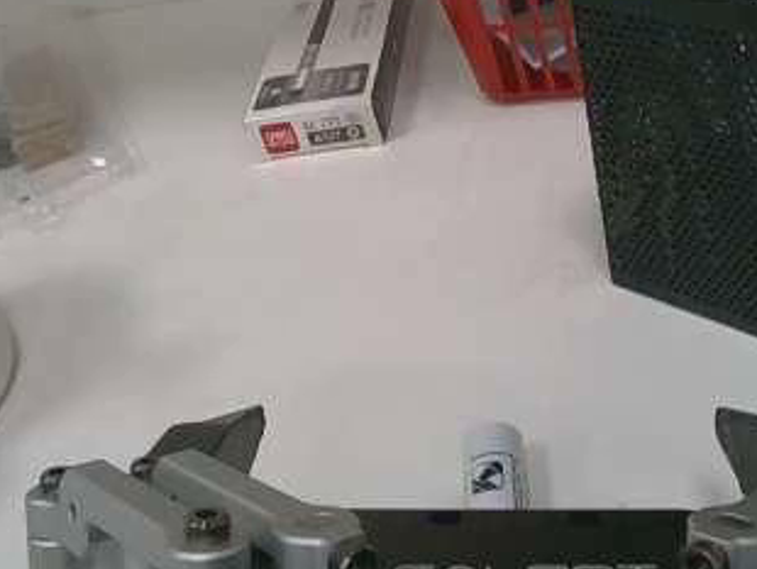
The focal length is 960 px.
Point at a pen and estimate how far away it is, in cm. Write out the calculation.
Pixel: (492, 467)
Edge pixels: (465, 466), (526, 466)
Size in the image = 526 - 465 = 61 px
Physical size: about 1.6 cm
Distance from the camera = focal length * physical size / size in the image = 960 * 1.6 / 61 = 25.2 cm
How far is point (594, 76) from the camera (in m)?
0.26
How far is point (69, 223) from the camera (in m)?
0.41
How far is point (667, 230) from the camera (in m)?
0.28
